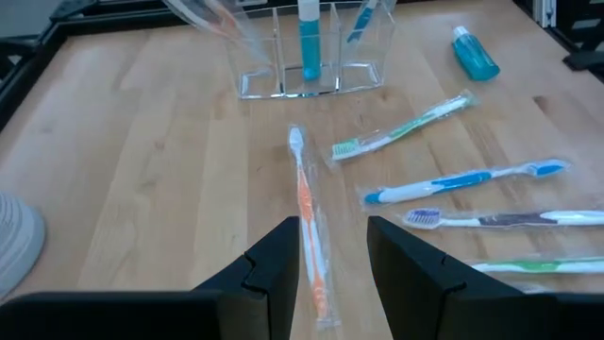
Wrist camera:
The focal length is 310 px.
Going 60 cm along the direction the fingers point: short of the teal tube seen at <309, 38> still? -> no
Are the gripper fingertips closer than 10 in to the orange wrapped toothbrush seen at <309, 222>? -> yes
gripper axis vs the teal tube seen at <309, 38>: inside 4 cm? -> no
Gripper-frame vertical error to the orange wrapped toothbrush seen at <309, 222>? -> down by 7.5 cm
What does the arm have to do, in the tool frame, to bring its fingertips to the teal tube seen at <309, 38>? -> left by 0.6 cm / up by 8.1 cm / forward by 27.7 cm
